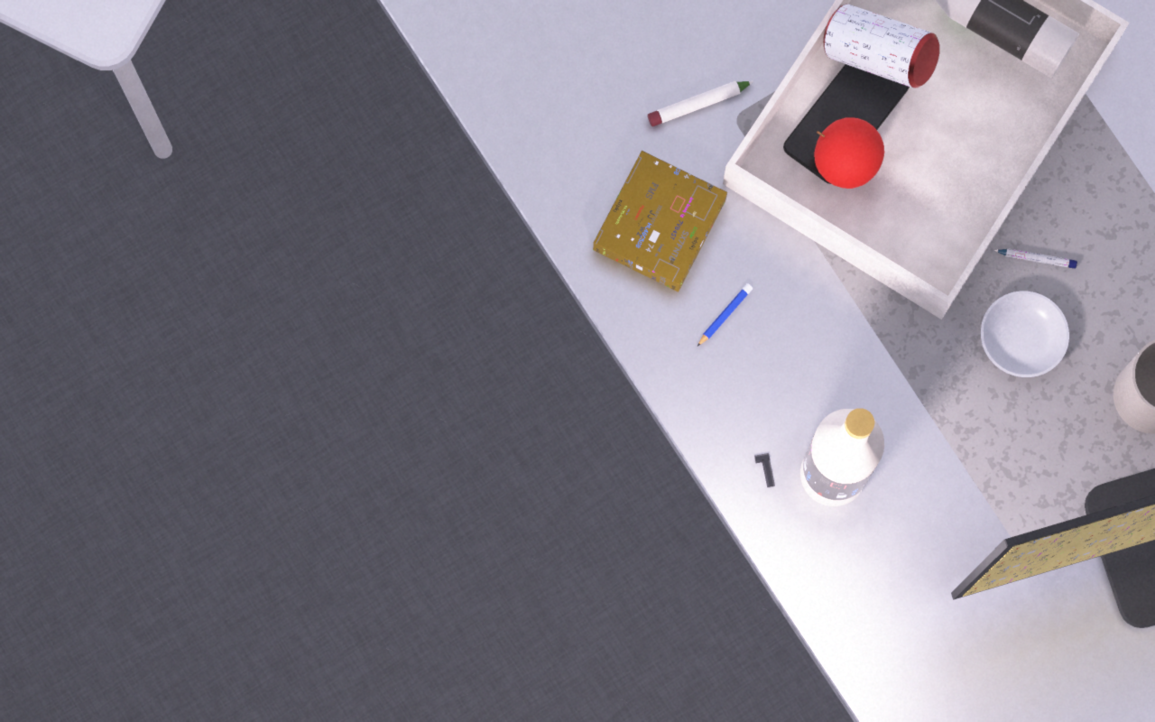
Input: Distance, the bowl seen at (1024, 334) to the box seen at (660, 221)?
A. 0.9 metres
B. 0.4 metres
C. 1.7 metres
Output: B
Input: Please tell me the depth of the box seen at (660, 221) as seen from the camera.
A. 1.7 metres
B. 6.1 metres
C. 3.2 metres
Output: C
Input: how far away is the pencil seen at (725, 313) from the camera in this shot
A. 0.6 metres
B. 1.0 metres
C. 3.2 metres
D. 1.8 metres
Output: C
Input: How far away does the bowl seen at (1024, 334) sit from the point where this was shot?
A. 6.7 metres
B. 29.6 metres
C. 3.2 metres
D. 14.1 metres
Output: C
